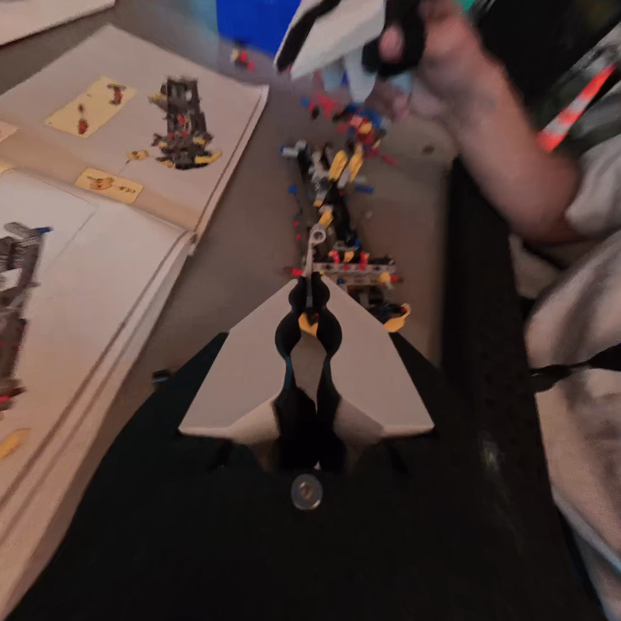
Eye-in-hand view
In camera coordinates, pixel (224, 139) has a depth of 0.283 metres.
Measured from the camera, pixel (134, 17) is 0.332 metres away.
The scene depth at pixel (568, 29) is 0.816 metres.
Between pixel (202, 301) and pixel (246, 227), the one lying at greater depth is pixel (246, 227).
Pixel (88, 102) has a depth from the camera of 0.246 metres.
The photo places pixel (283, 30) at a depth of 0.369 metres.
